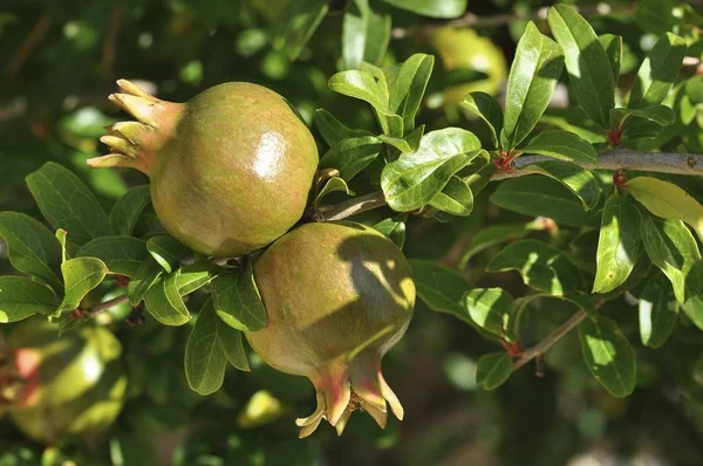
- What's the green pomegranate at 217,164's width? Give it in centimeters.
- The true width of the green pomegranate at 217,164 is 6.6 centimetres.
- Tell me the width of the green leaf at 530,84 in the real world. Give it in centimeters.
- The width across the green leaf at 530,84 works out to 2.0 centimetres.
- how wide the pomegranate crown at 140,131 is? Give it in centimeters.
- Side to side, the width of the pomegranate crown at 140,131 is about 3.1 centimetres.
- how long is the green leaf at 530,84 actually, not in the image
Give it in centimeters.
- Measured along its longest side, the green leaf at 530,84 is about 4.8 centimetres.
